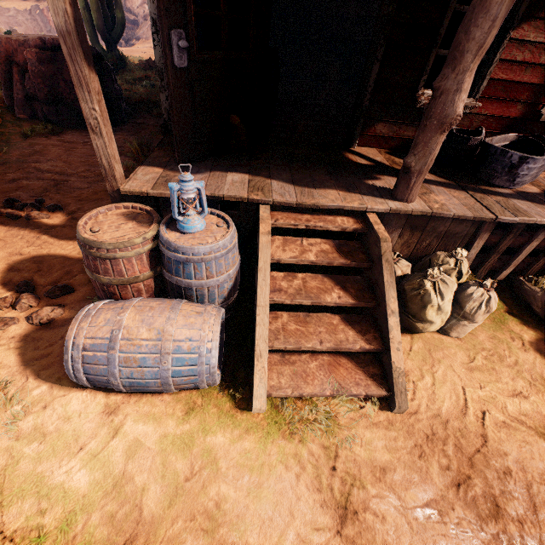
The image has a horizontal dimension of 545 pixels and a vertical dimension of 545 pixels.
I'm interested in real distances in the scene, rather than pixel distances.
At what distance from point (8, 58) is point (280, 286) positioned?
757cm

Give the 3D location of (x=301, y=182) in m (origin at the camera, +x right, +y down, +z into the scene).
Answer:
(0.33, -1.05, 3.18)

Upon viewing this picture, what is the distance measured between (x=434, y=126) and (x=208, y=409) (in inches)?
124

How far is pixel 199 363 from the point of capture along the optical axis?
1900 millimetres

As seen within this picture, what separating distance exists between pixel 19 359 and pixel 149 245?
141 centimetres

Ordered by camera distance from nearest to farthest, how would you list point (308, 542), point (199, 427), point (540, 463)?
1. point (308, 542)
2. point (199, 427)
3. point (540, 463)

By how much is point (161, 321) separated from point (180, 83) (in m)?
2.35

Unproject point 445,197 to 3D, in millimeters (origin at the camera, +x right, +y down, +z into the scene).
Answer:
(2069, -890, 3254)

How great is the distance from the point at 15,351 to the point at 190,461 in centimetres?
171

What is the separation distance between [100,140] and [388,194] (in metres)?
2.99

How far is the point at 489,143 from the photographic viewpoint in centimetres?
357

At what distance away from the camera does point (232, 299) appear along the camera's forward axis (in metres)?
2.63

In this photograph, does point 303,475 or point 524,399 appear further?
point 524,399

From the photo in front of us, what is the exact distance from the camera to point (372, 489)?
6.09ft

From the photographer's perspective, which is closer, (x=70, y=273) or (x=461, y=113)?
(x=461, y=113)

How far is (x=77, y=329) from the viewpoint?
1886 mm

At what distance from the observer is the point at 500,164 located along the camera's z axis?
3.55 m

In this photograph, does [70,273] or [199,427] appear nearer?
[199,427]

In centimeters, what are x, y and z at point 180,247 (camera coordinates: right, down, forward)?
(-70, -19, 206)

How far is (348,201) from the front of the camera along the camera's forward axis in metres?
2.91

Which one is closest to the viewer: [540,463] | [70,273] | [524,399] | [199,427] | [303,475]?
[303,475]

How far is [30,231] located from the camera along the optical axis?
340 cm

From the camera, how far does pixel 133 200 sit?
2834 mm
